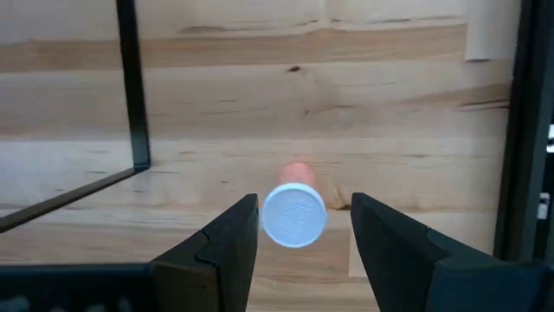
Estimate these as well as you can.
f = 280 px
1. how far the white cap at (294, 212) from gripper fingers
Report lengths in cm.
I'd put it at 0.7 cm.
